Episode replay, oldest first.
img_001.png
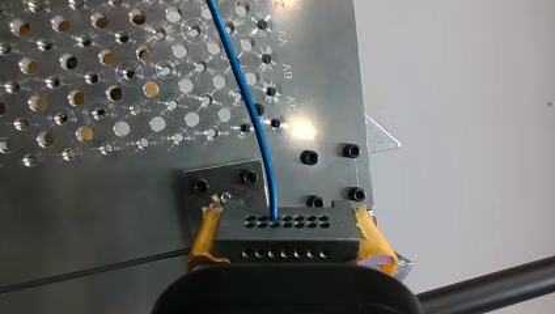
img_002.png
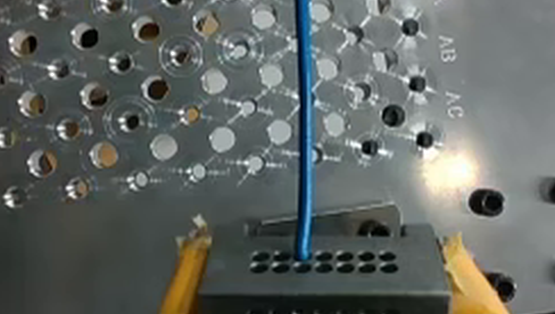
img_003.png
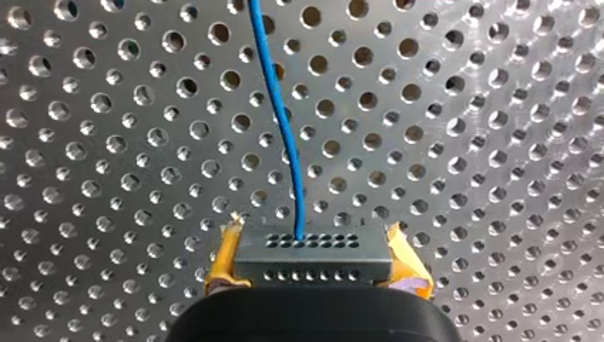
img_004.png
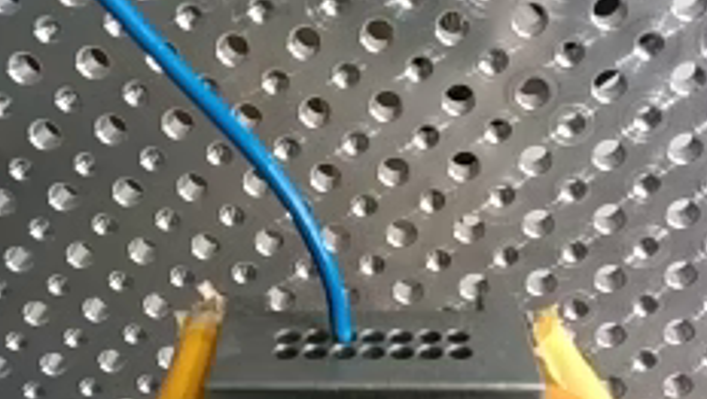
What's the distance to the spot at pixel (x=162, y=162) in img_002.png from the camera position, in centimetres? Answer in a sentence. The spot at pixel (x=162, y=162) in img_002.png lies at roughly 23.5 cm from the camera.
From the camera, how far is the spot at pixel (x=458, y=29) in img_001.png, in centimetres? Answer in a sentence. In camera coordinates, the spot at pixel (x=458, y=29) in img_001.png has a depth of 29.7 cm.
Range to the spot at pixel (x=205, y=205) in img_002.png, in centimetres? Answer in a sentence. The spot at pixel (x=205, y=205) in img_002.png has a depth from the camera of 23.5 cm.
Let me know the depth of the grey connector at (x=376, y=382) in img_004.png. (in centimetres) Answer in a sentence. From where the picture was taken, the grey connector at (x=376, y=382) in img_004.png is about 10.6 cm away.
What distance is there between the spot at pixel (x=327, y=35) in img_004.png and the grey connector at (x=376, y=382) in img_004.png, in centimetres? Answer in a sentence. The grey connector at (x=376, y=382) in img_004.png lies at a distance from the spot at pixel (x=327, y=35) in img_004.png of about 15.6 cm.
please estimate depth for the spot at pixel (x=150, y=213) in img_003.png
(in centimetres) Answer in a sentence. From the lens, the spot at pixel (x=150, y=213) in img_003.png is about 22.0 cm away.
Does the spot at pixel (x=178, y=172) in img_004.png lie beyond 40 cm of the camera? No
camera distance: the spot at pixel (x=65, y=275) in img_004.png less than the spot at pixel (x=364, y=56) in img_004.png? No
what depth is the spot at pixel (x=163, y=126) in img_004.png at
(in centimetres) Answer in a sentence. The camera sees the spot at pixel (x=163, y=126) in img_004.png at a depth of 26.4 cm.
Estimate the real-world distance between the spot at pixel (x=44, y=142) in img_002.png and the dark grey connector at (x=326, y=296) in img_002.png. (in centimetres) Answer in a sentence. Going straight from the spot at pixel (x=44, y=142) in img_002.png to the dark grey connector at (x=326, y=296) in img_002.png covers 15.5 cm.
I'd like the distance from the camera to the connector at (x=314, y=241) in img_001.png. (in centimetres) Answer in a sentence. The depth of the connector at (x=314, y=241) in img_001.png is 10.9 cm.
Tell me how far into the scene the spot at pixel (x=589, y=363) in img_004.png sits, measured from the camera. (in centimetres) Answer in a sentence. The spot at pixel (x=589, y=363) in img_004.png appears at a camera distance of 28.5 cm.
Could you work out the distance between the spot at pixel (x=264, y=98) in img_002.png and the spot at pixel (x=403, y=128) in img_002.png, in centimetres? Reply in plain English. Straight-line distance, the spot at pixel (x=264, y=98) in img_002.png to the spot at pixel (x=403, y=128) in img_002.png: 5.0 cm.
